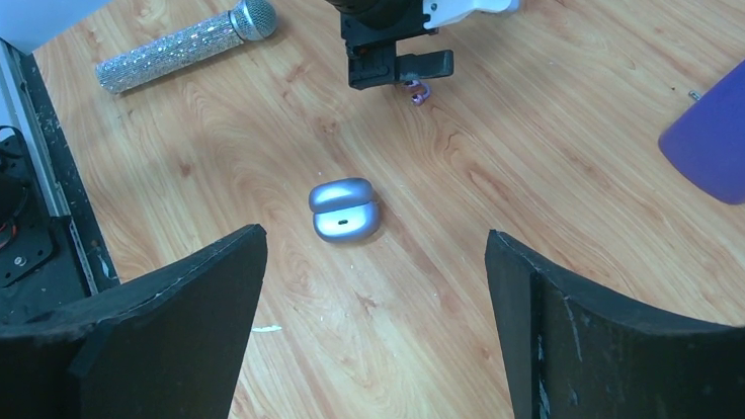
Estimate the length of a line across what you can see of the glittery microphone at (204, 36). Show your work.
True size: about 23.2 cm
Endpoints: (97, 77), (274, 11)
Size in the image = sqrt((274 - 97)^2 + (77 - 11)^2) = 189 px
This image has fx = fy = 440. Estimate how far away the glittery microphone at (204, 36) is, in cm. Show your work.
Distance from the camera = focal length * true size / size in the image = 440 * 23.2 / 189 = 54.0 cm
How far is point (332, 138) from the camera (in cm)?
47.1
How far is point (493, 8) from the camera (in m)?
0.327
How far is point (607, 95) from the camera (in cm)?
43.0
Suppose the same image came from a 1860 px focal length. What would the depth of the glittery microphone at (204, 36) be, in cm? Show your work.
Distance from the camera = focal length * true size / size in the image = 1860 * 23.2 / 189 = 228.3 cm
